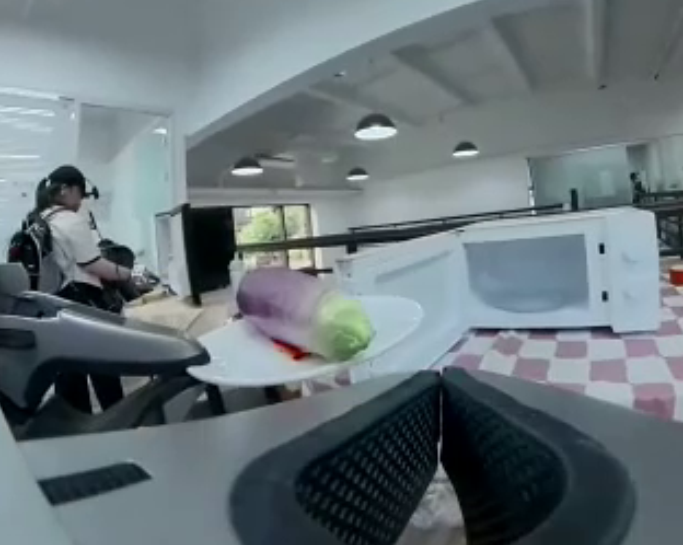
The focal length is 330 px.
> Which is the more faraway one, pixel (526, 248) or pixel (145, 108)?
pixel (145, 108)
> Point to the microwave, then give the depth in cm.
(548, 270), 63 centimetres
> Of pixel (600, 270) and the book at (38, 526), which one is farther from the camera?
This image doesn't seem to have a book in it.
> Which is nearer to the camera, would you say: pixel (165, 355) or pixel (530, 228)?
pixel (165, 355)
